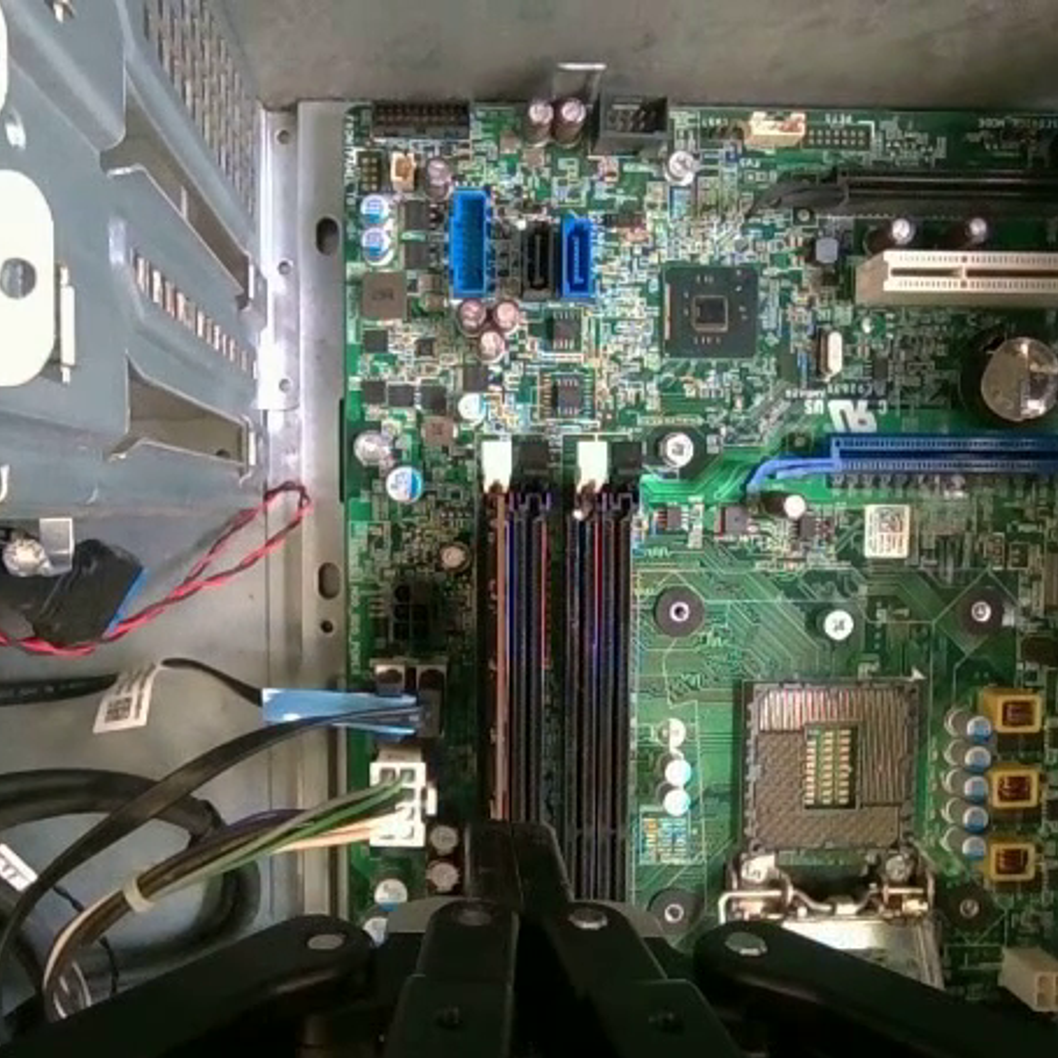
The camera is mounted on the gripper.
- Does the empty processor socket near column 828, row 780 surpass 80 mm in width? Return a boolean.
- False
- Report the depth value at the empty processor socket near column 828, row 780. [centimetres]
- The depth is 22.6 cm.
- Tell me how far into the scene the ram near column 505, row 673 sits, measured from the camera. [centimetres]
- Roughly 21.2 cm from the viewpoint.
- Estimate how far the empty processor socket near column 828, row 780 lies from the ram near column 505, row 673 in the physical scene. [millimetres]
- Just about 87 mm.
